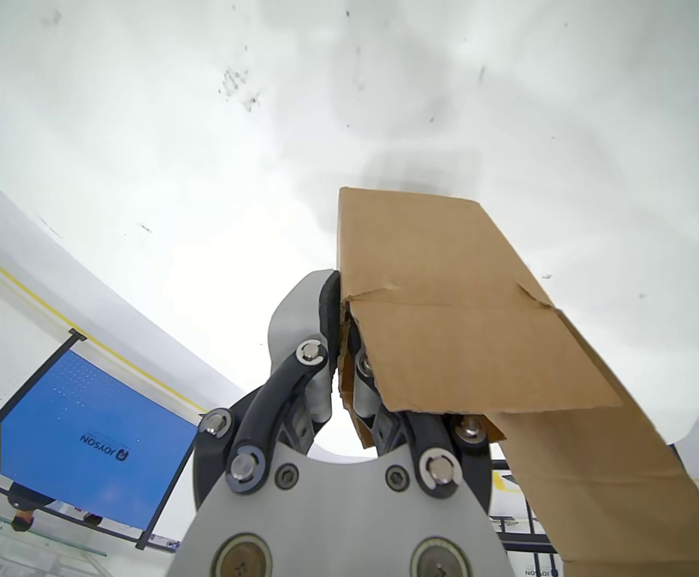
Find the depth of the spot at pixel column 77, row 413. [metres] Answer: Somewhere near 1.85 m.
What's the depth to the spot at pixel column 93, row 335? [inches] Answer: Depth: 77 in.
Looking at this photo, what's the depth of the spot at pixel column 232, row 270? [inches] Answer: The camera is 10 in from the spot at pixel column 232, row 270.
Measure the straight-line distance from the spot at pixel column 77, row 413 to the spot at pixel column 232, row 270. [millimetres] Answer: About 2659 mm, straight-line.
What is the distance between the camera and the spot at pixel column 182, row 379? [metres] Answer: Roughly 2.13 m.
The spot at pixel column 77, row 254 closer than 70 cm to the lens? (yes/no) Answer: yes
